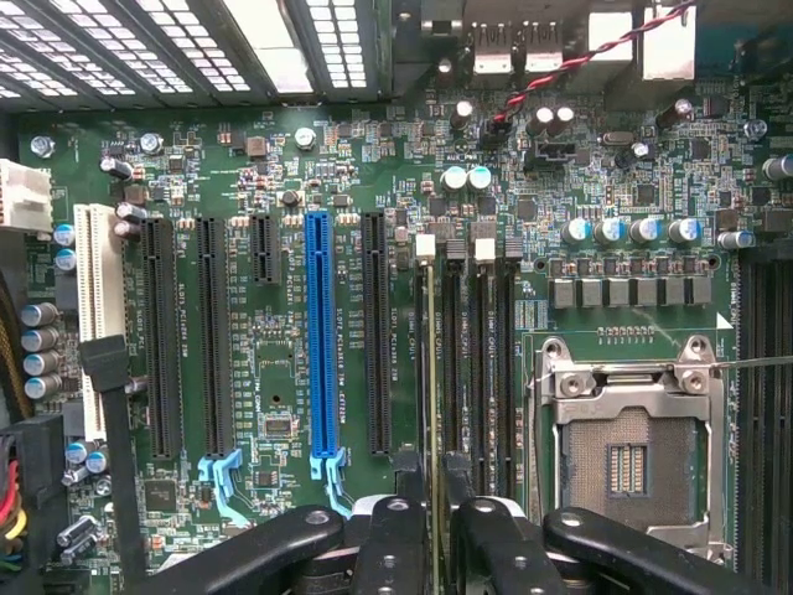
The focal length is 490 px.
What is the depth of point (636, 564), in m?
0.084
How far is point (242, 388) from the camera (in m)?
0.190
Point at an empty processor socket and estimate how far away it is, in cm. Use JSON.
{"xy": [626, 460], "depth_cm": 18.9}
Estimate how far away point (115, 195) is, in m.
0.186
